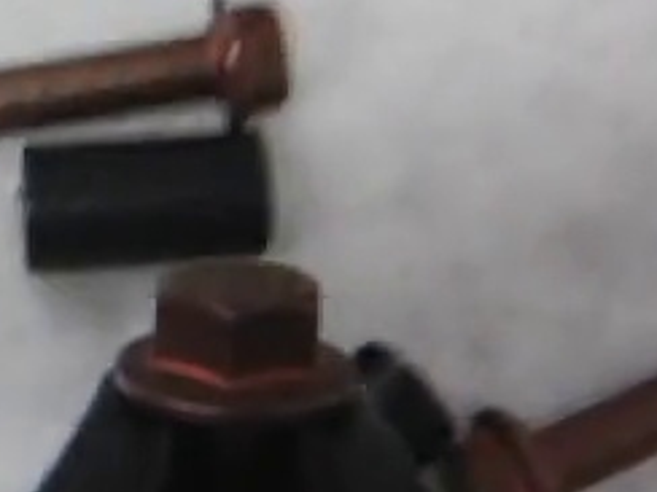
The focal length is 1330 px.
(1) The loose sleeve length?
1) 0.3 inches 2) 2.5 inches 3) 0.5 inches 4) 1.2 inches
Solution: 4)
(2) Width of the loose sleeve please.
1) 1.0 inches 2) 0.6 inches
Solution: 2)
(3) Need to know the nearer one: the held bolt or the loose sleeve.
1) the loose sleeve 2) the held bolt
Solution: 2)
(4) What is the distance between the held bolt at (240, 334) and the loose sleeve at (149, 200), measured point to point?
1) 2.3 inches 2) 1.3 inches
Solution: 1)
